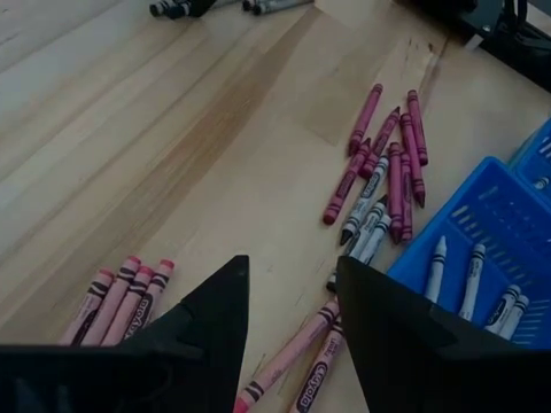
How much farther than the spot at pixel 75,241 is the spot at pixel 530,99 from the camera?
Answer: Roughly 22.3 centimetres farther from the camera.
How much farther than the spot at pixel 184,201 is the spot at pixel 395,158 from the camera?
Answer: Roughly 6.8 centimetres farther from the camera.
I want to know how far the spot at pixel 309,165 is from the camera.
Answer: 27.8 centimetres.
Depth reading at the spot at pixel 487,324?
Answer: The depth is 25.8 centimetres.
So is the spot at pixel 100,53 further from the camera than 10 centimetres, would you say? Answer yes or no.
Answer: Yes.
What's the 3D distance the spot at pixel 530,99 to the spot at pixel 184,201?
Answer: I get 41.0 centimetres.
